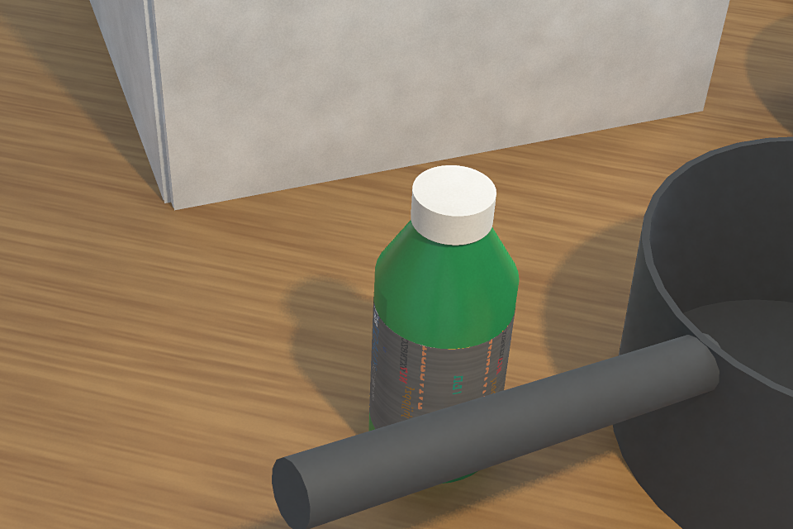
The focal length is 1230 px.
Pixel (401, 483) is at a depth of 36cm.
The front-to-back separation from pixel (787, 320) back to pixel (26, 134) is 10cm.
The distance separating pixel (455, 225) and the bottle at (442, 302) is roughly 3cm.
